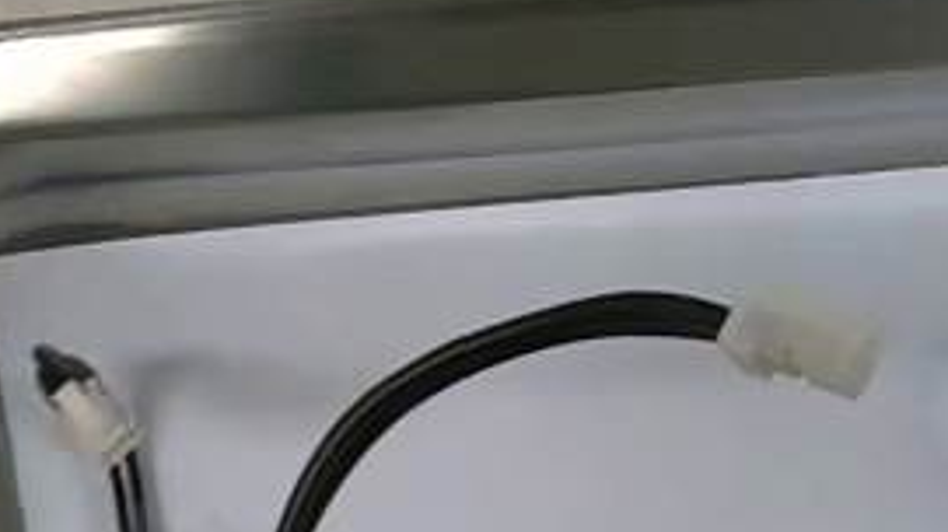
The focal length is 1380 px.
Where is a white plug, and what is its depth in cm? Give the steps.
Position in the image: (837, 355)
Edge pixels: (723, 330), (873, 363)
Size in pixels = sqrt((873 - 723)**2 + (363 - 330)**2) = 154 px
True size ~ 2.1 cm
Distance = focal length * true size / size in pixels = 1380 * 2.1 / 154 = 18.8 cm
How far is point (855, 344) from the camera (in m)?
0.182
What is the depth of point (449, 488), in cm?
18.2
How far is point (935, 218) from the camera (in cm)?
17.9
